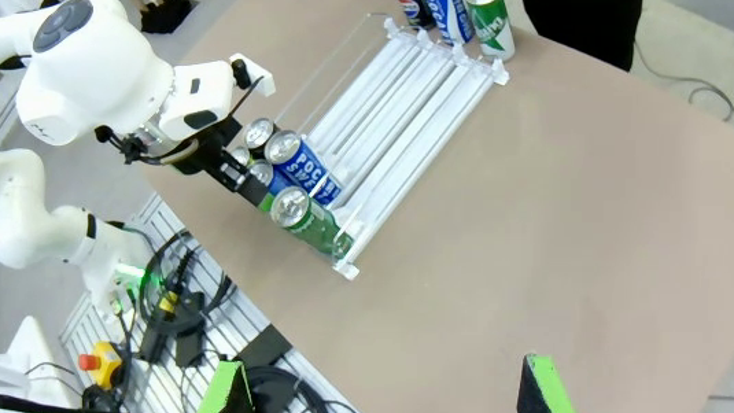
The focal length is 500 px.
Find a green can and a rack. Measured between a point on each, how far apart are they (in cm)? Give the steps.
Green can: pixel (295, 213), depth ~ 58.2 cm
Rack: pixel (377, 114), depth ~ 77.5 cm
Difference across the image ~ 17.9 cm
Depth difference = 77.5 - 58.2 = 19.3 cm
Distance = sqrt(difference across the image**2 + depth difference**2) = sqrt(17.9**2 + 19.3**2) = 26.3 cm
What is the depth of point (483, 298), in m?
0.610
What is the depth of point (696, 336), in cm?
49.8
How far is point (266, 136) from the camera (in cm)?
67.4
